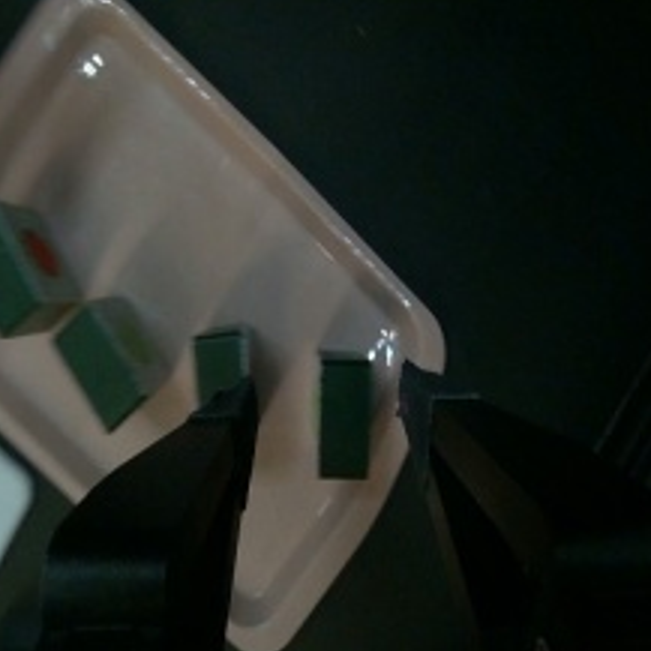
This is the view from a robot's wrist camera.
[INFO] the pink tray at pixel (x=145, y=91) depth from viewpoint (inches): 8.1
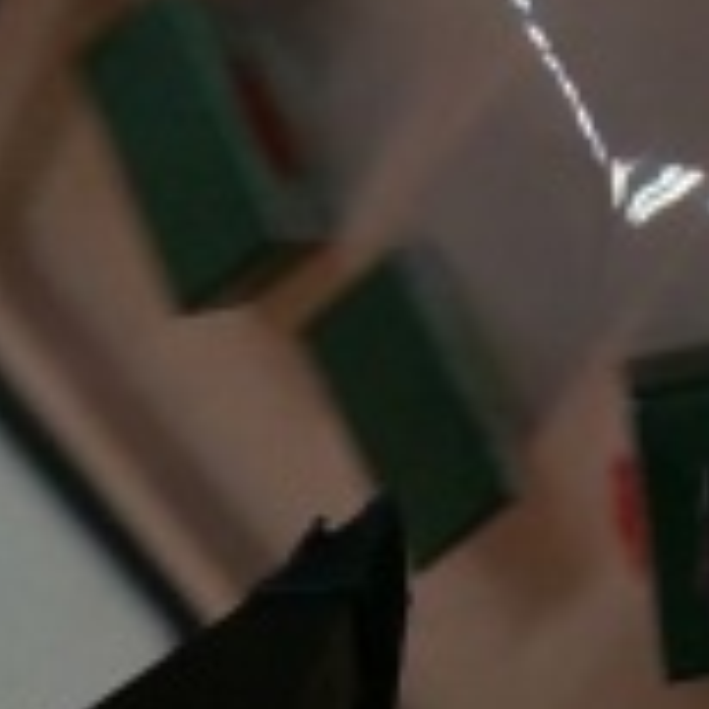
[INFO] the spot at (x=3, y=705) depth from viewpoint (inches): 8.8
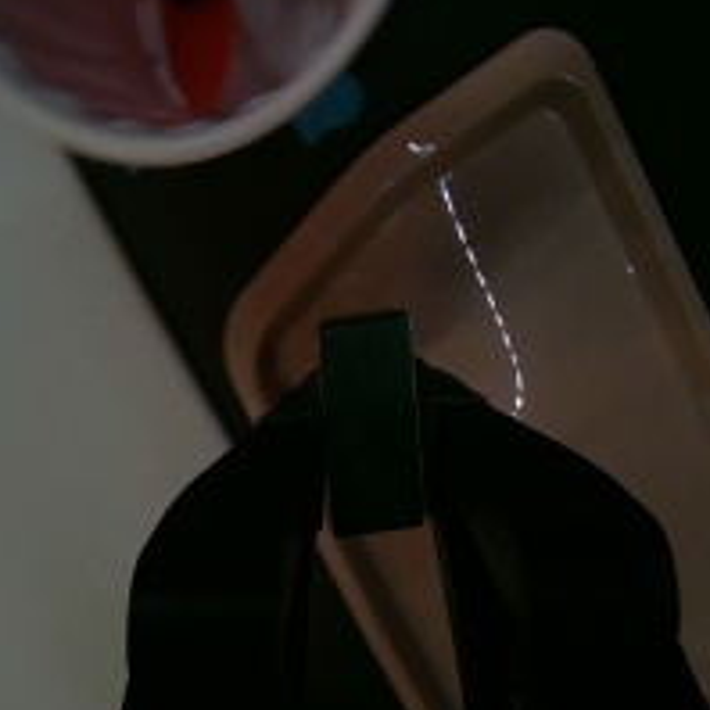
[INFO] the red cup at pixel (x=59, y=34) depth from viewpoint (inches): 4.4
